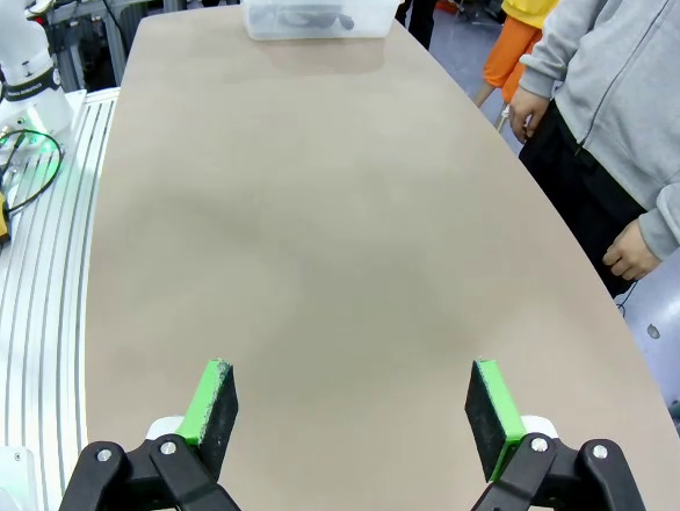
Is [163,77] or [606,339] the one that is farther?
[163,77]

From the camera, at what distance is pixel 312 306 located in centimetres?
40.0

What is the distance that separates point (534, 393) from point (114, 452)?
0.385 meters

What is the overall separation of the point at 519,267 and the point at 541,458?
0.409 meters

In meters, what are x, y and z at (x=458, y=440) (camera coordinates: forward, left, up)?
(0.333, -0.106, -0.163)

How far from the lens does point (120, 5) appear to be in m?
1.441

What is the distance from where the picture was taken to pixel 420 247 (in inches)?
18.13

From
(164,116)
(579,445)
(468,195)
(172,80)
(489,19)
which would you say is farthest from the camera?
(489,19)

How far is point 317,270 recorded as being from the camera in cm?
42.7

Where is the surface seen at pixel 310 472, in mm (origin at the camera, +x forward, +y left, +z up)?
(305, 24, -174)

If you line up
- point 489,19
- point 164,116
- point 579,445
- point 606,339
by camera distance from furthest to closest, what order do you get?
1. point 489,19
2. point 164,116
3. point 606,339
4. point 579,445

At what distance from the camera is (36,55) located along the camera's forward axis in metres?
0.591

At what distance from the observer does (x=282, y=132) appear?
55.8cm

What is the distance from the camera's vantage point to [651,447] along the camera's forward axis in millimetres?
332

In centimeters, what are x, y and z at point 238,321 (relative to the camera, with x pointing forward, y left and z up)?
(38.1, 9.5, -6.1)

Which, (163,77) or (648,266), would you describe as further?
(163,77)

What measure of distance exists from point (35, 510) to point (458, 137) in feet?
2.574

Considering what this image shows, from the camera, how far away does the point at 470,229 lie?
0.488 m

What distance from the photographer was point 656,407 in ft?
1.188

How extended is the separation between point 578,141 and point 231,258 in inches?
24.46

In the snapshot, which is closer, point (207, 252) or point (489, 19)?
point (207, 252)

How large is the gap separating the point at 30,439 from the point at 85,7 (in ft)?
5.970

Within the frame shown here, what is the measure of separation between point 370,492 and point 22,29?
91.2 centimetres
